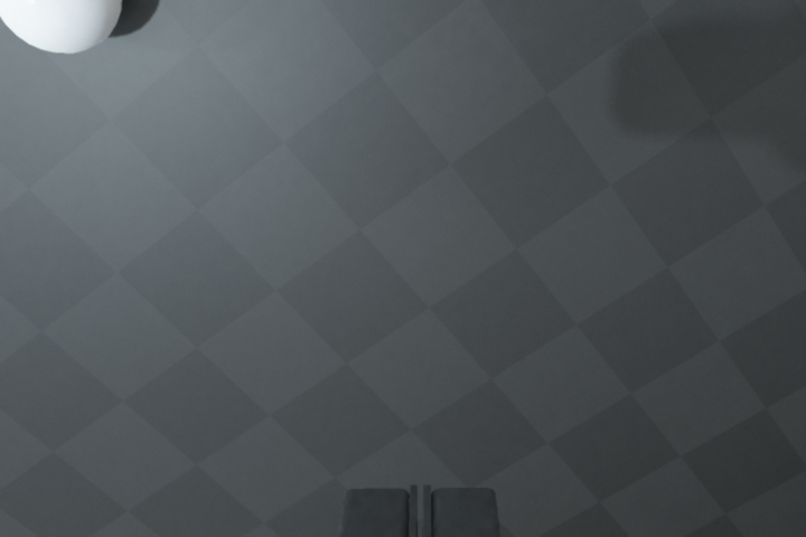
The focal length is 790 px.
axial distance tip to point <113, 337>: 21.2 centimeters.
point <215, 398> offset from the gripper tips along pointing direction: 21.2 centimeters.
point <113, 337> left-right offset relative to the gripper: Left: 13.9 centimeters.
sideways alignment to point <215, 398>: Left: 9.8 centimeters.
